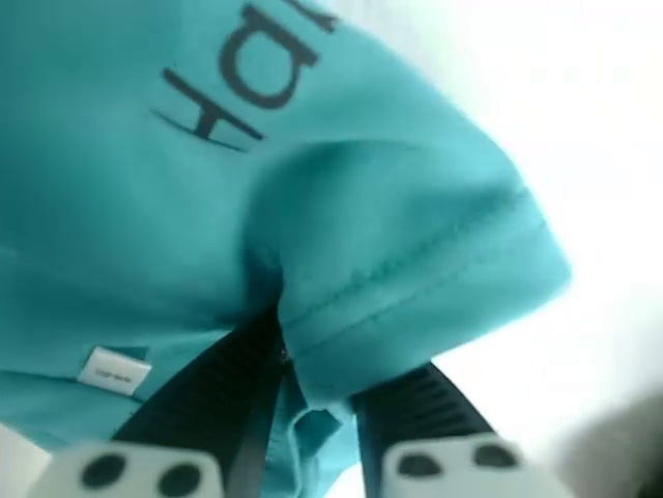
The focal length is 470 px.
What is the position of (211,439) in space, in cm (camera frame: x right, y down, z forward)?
(-2.3, 3.3, 8.2)

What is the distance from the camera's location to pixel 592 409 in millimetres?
129

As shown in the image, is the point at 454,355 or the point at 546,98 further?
the point at 454,355

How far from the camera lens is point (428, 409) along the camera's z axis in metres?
0.091

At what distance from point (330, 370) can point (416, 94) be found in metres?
0.062

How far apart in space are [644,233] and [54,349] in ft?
0.497

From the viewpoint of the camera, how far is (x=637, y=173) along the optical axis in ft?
0.335

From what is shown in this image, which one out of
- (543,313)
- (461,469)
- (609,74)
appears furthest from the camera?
(543,313)

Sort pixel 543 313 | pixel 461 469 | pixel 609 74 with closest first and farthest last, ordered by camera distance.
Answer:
pixel 461 469 < pixel 609 74 < pixel 543 313

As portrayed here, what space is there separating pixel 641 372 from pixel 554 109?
0.248 feet

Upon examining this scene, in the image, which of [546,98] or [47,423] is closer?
[546,98]

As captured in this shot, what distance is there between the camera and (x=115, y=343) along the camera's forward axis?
0.126 metres

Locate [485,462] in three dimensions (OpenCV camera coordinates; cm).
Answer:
(2.3, 3.4, 7.6)

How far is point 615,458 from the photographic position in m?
0.136

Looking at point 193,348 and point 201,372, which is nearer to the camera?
point 201,372

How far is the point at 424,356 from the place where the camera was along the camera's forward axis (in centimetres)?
10.1

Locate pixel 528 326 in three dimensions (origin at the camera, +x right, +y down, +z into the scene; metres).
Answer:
(0.047, 0.019, 0.119)

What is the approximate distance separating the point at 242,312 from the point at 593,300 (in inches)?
3.46

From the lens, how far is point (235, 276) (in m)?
0.116

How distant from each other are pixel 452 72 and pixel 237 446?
0.082 metres

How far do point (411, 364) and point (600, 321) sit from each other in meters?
0.053

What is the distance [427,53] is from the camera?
0.307ft

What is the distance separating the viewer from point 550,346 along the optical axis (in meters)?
0.121
